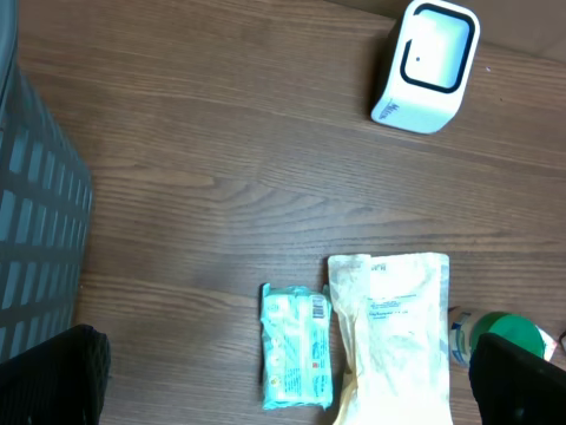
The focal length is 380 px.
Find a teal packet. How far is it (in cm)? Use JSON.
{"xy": [297, 308], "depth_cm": 40.2}
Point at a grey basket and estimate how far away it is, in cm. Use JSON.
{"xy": [0, 178], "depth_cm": 18.5}
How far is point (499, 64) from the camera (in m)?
0.52
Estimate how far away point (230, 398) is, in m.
0.40
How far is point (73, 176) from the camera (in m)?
0.30
